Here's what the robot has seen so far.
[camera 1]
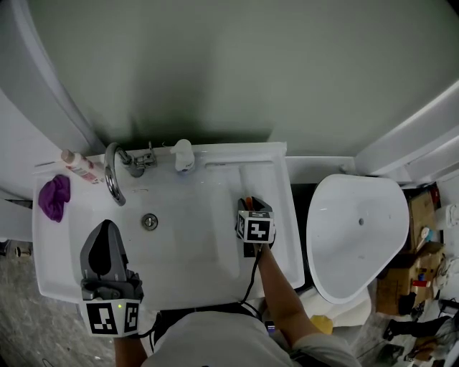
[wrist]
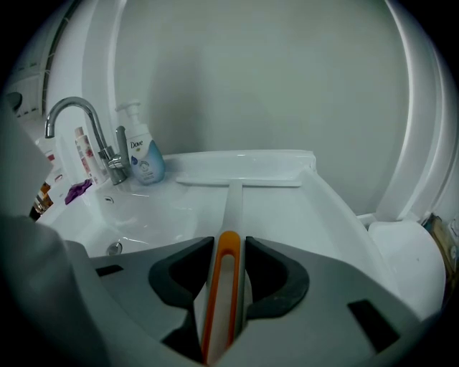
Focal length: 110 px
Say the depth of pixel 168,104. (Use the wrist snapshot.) 0.287 meters
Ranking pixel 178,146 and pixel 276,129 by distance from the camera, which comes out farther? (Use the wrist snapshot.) pixel 178,146
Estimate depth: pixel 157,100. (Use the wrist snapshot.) 0.279 meters
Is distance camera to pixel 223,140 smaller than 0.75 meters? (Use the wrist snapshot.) yep
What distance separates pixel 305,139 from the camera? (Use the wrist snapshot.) 0.286 meters
